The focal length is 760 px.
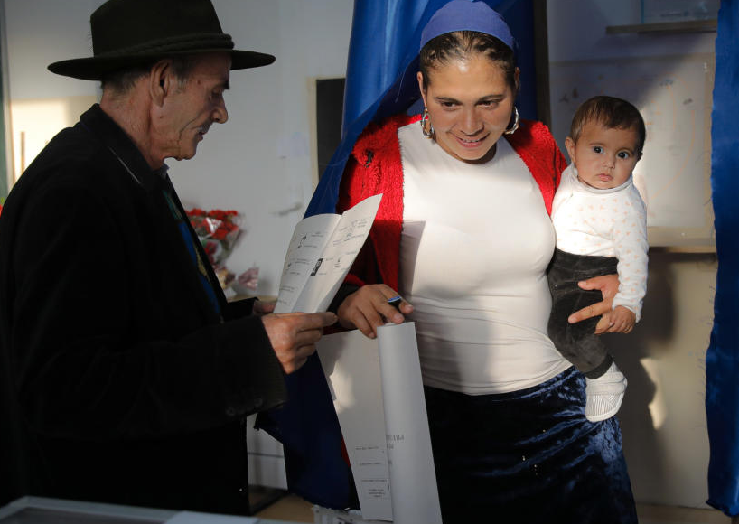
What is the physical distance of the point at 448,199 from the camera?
141 centimetres

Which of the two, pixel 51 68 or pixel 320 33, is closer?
pixel 51 68

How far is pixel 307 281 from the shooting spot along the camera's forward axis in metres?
1.21

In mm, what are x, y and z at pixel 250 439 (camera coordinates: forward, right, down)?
(3385, -529, 790)

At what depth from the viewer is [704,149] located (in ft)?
8.17

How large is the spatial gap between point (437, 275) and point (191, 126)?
52 centimetres

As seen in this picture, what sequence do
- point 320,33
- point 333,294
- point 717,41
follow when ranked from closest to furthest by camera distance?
point 333,294 < point 717,41 < point 320,33

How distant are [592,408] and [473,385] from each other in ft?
0.80

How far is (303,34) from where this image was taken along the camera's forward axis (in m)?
3.22

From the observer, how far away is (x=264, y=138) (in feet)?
11.1

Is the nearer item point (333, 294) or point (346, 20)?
point (333, 294)

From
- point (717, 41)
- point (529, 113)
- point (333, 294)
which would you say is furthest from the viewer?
point (529, 113)

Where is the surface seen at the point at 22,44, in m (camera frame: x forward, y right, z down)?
(3.75, -1.74, -1.09)

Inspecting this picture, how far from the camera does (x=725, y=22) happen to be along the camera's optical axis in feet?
4.47

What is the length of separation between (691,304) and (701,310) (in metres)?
0.04

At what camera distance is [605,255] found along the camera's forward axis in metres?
1.46

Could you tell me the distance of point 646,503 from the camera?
8.70 ft

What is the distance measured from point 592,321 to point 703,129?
1.35 m

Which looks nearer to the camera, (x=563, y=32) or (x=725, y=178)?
(x=725, y=178)

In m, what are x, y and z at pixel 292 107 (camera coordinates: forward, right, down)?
(3.27, -0.34, -0.67)

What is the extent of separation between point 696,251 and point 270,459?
6.46ft

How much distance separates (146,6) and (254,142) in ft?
7.42

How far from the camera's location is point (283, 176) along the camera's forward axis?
11.0ft
